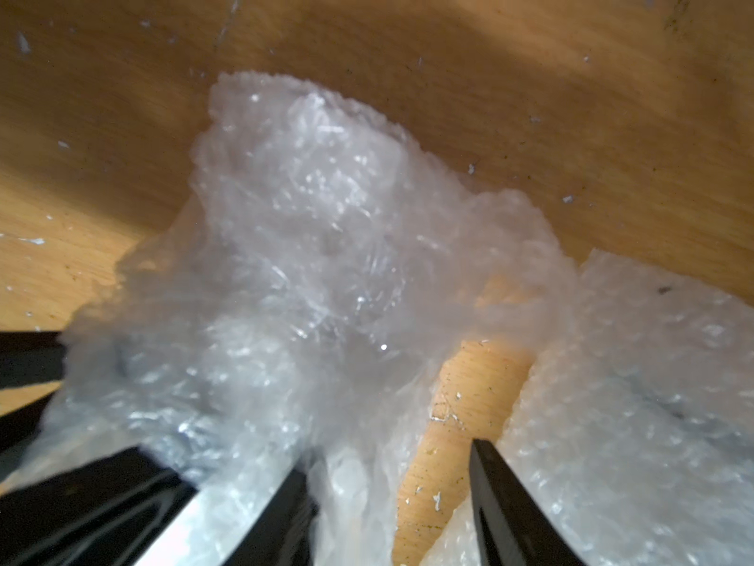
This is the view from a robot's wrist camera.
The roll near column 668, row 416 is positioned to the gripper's right.
